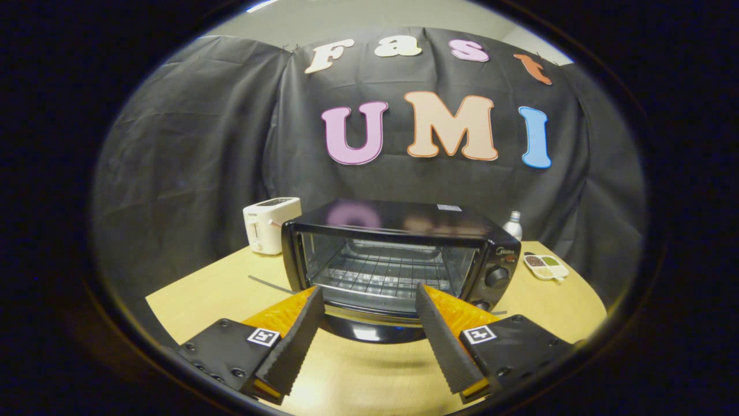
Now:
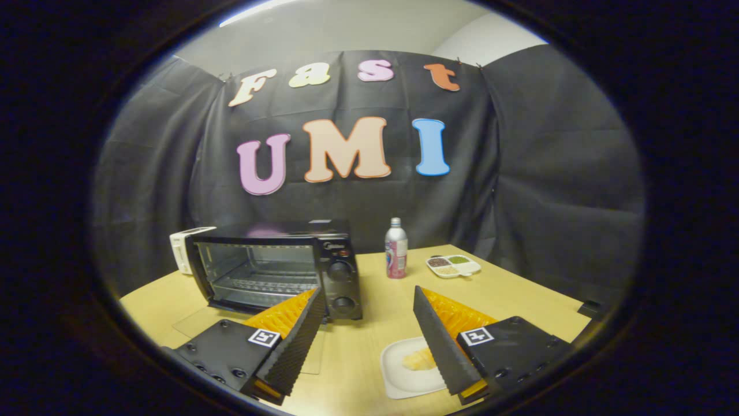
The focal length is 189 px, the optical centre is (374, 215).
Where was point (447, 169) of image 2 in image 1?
[549, 162]
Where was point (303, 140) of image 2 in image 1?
[403, 111]
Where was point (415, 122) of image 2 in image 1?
[521, 109]
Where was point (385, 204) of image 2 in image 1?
[489, 189]
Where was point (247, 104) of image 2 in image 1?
[328, 71]
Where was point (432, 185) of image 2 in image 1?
[534, 177]
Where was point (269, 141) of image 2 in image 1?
[362, 108]
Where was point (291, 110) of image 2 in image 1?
[384, 78]
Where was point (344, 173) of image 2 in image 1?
[451, 151]
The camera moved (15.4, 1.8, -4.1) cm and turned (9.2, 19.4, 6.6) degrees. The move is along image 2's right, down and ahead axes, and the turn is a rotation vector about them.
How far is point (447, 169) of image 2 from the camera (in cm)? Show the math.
In image 1: (549, 162)
Lens distortion: too large to triangulate
Depth by eye ≈ 79.3 cm
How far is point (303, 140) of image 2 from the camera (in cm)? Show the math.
In image 1: (403, 111)
Lens distortion: too large to triangulate
Depth by eye ≈ 71.5 cm
